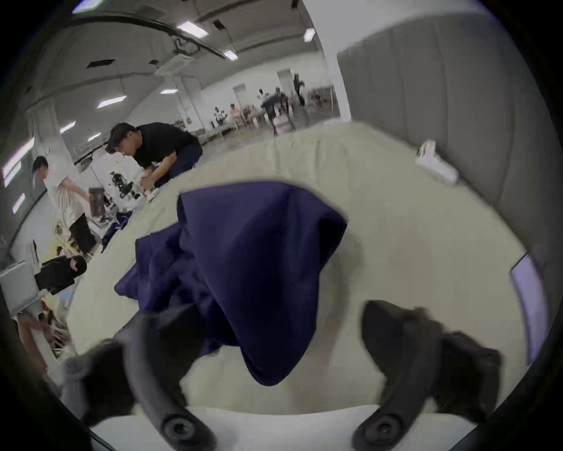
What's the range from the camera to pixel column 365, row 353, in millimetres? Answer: 111
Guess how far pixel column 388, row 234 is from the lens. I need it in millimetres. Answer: 196
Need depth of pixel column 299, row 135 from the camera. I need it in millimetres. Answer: 673
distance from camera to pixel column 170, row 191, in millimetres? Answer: 718
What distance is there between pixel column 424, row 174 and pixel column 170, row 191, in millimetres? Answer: 987
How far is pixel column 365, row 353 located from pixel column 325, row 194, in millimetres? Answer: 256
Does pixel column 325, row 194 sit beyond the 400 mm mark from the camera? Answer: Nope.
